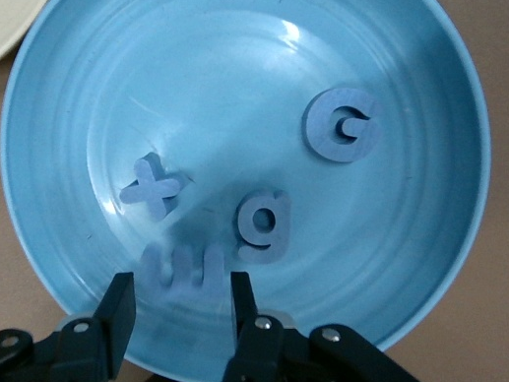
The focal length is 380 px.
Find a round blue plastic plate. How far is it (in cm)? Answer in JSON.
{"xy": [77, 63], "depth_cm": 17.4}
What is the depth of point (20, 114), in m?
0.17
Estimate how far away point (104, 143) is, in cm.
18.5
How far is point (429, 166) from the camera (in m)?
0.16
